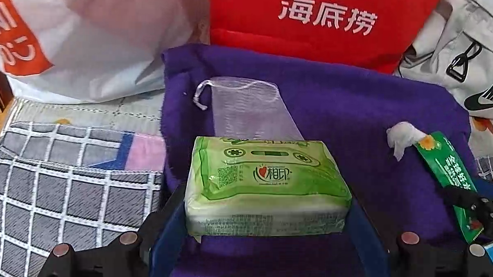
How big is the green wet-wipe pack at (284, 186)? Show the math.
Actual size ≈ 7.1 cm
Opposite edges: (186, 186), (347, 186)
Apparent size = 347 - 186 = 161 px
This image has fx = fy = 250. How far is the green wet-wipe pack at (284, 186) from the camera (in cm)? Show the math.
Distance from the camera = focal length × actual size / apparent size = 250 × 7.1 / 161 = 11.0 cm
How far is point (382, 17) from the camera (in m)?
0.217
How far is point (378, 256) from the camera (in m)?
0.071
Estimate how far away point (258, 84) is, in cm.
24.8
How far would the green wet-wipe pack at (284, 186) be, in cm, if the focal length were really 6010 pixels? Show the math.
Distance from the camera = focal length × actual size / apparent size = 6010 × 7.1 / 161 = 265.0 cm
